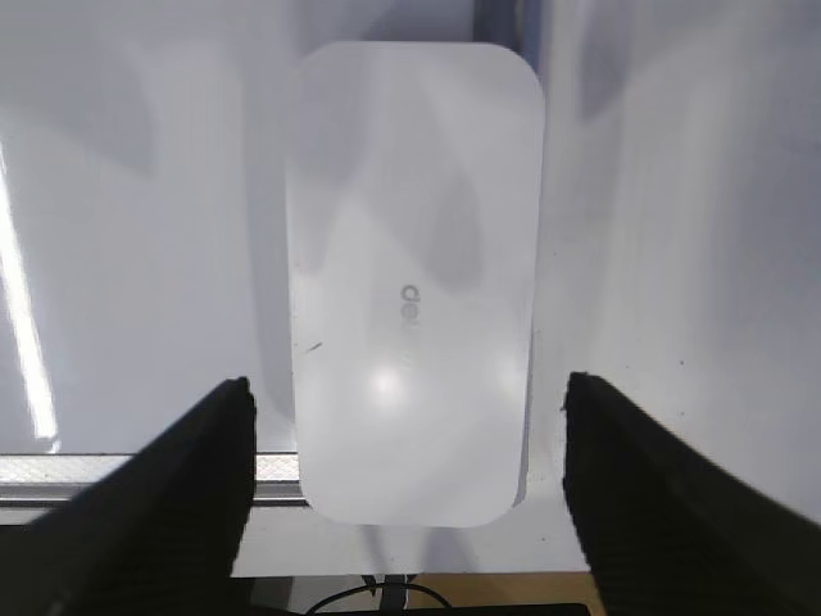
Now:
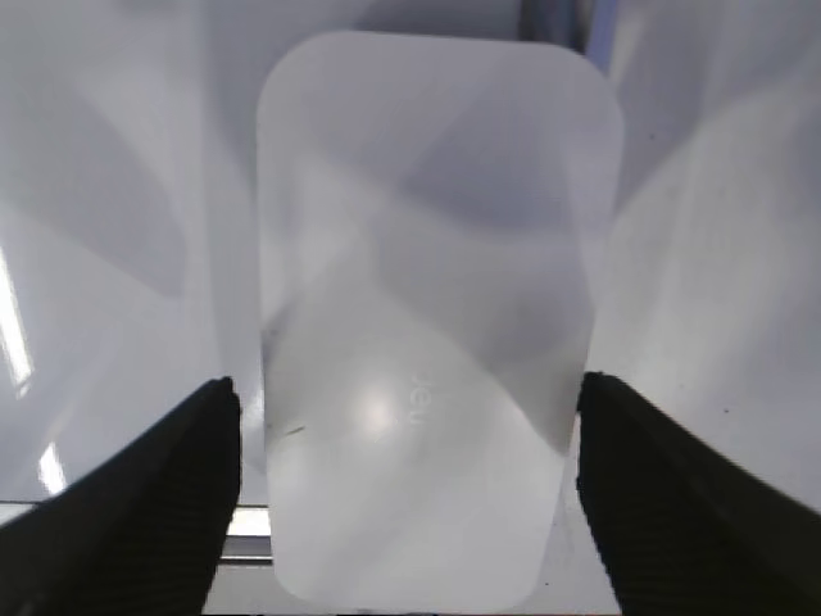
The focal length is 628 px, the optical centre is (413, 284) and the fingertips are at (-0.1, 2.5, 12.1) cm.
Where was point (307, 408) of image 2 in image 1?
[324, 328]
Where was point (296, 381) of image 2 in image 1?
[315, 305]
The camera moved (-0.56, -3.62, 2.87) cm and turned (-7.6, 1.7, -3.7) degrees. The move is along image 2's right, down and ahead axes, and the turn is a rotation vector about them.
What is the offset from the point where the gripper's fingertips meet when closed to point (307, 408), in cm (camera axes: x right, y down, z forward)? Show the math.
Same point in image 1: (324, 328)
Lens distortion: small
Corrected for the turn = (324, 328) rotated by (7.6, -1.7, 3.7) degrees = (305, 238)
Disparity in y = 238 - 408 = -170 px
Pixels from centre = 238 - 284 = -46 px
Depth = (focal length * move down - pixels from centre * move ahead) / disparity = (628 * (-3.62) - (-46) * 2.87) / (-170) = (-2273.36 - (-132.02)) / (-170) = -2141.34 / (-170) = 12.6 cm
Right of the camera = (x - centre x) * depth / focal length = (307 - 413) * 12.6 / 628 = -2.1 cm
Down from the camera = (y - centre y) * depth / focal length = (408 - 284) * 12.6 / 628 = 2.5 cm
Offset = (right, down, depth) - fingertips = (-2.1, 2.5, 12.6) - (-0.1, 2.5, 12.1) = (-2.0, 0.0, 0.5) cm
Is that point where the fingertips would close? maybe
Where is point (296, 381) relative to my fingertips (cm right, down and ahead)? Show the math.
Same point in image 1: (315, 305)
Lens distortion: small
Corrected for the turn = (315, 305) rotated by (7.6, -1.7, 3.7) degrees = (297, 214)
Disparity in y = 214 - 381 = -167 px
Pixels from centre = 214 - 284 = -70 px
Depth = (focal length * move down - pixels from centre * move ahead) / disparity = (628 * (-3.62) - (-70) * 2.87) / (-167) = (-2273.36 - (-200.9)) / (-167) = -2072.46 / (-167) = 12.4 cm
Right of the camera = (x - centre x) * depth / focal length = (296 - 413) * 12.4 / 628 = -2.3 cm
Down from the camera = (y - centre y) * depth / focal length = (381 - 284) * 12.4 / 628 = 1.9 cm
Offset = (right, down, depth) - fingertips = (-2.3, 1.9, 12.4) - (-0.1, 2.5, 12.1) = (-2.2, -0.6, 0.3) cm
Is that point where the fingertips would close? maybe
